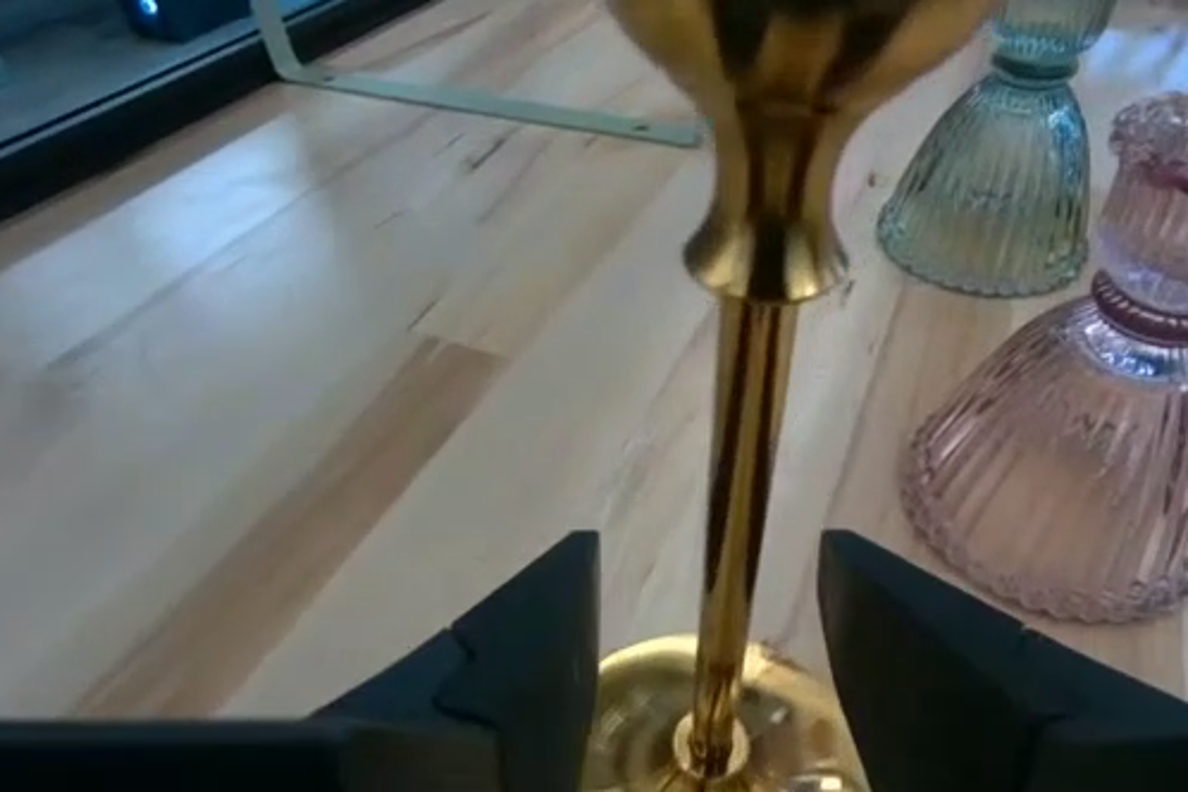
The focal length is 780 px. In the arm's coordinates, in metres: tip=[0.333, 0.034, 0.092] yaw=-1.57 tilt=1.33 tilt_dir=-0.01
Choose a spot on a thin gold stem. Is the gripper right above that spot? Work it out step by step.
Thin gold stem: at (745, 452)
Going straight down, the gripper lands at: (695, 753)
Error right in the image ≈ -0.001 m
Error up in the image ≈ -0.021 m (measured parallel to the ground, though from here the point appears above the landing spot)
Image right, in the arm's axes = (cos(yaw), sin(yaw)) = (cos(-1.57), sin(-1.57)) = (0.001, -1.000)
Image up, in the arm's axes = (-sin(yaw), cos(yaw)) = (1.000, 0.001)
Move = error right · image right + error up · image up = -0.001 · (0.001, -1.000) + (-0.021) · (1.000, 0.001) = (-0.021, 0.001) m
New position = tip + move = (0.333, 0.034) + (-0.021, 0.001) = (0.312, 0.035) m
Length of the move = √((-0.021)² + 0.001²) = 0.021 m
Lined up (within 0.02 m)? 0.021 ≥ 0.02, so no
